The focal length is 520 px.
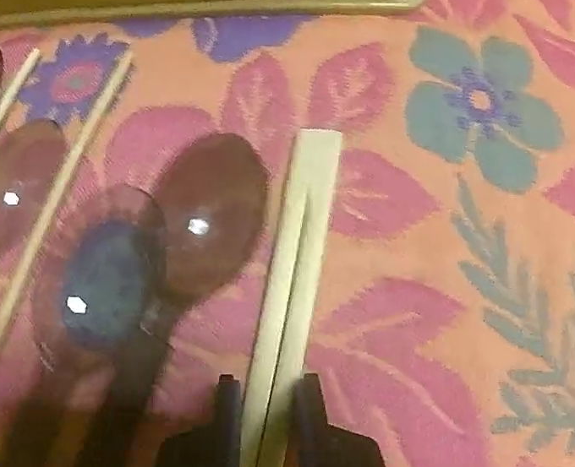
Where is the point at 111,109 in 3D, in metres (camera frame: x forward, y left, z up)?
(0.163, 0.058, 0.042)

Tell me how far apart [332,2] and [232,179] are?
82 mm

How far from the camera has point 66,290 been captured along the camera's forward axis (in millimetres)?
139

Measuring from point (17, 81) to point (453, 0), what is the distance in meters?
0.170

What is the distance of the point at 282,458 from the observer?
122 millimetres

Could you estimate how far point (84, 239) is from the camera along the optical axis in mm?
145

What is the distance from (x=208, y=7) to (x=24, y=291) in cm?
11.8

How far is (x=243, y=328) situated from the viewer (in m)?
0.136

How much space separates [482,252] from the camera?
14.6 cm

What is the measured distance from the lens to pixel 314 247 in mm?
143

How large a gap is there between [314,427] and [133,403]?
0.179 feet

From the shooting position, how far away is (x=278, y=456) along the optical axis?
0.122 m

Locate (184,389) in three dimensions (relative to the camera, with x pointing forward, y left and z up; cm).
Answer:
(12.9, 2.7, -4.1)

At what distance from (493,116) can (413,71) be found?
0.103 feet

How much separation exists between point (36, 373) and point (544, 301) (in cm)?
14.8

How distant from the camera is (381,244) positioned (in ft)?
0.481

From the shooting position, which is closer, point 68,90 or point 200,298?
point 200,298

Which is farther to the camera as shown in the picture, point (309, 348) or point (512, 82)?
point (512, 82)

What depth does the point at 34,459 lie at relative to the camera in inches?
4.70

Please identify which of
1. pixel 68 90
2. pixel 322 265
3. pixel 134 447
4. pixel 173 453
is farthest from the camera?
pixel 68 90

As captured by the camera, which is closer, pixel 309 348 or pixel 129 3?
pixel 309 348

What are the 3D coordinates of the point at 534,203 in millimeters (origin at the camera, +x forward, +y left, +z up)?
(153, -79, 10)

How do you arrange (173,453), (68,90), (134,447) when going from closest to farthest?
(173,453)
(134,447)
(68,90)
